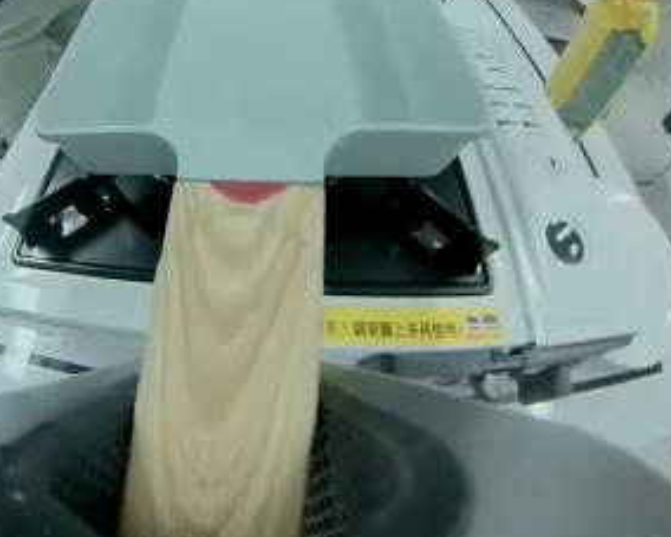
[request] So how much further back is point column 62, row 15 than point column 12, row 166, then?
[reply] about 252 mm
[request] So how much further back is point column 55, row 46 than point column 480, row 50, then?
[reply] about 124 mm
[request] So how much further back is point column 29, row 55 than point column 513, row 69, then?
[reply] about 85 mm
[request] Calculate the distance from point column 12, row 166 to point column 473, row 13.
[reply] about 572 mm
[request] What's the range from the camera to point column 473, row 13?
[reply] about 412 mm
